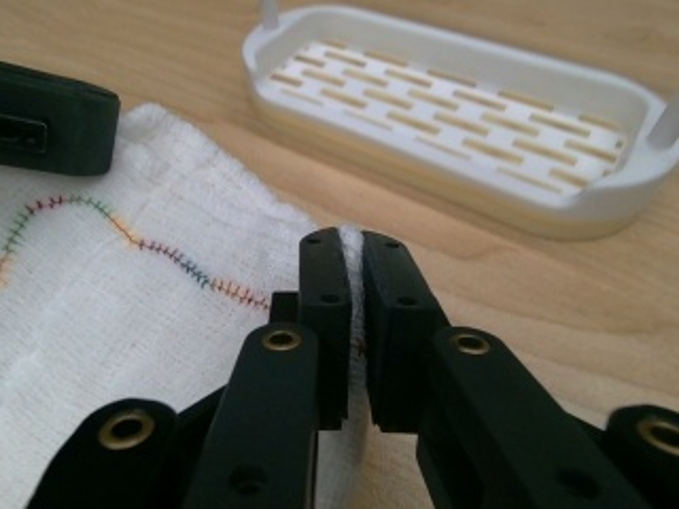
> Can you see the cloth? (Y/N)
Y
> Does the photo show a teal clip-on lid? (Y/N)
N
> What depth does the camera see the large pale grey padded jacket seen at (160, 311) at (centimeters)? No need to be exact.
I can't find the large pale grey padded jacket in this picture.
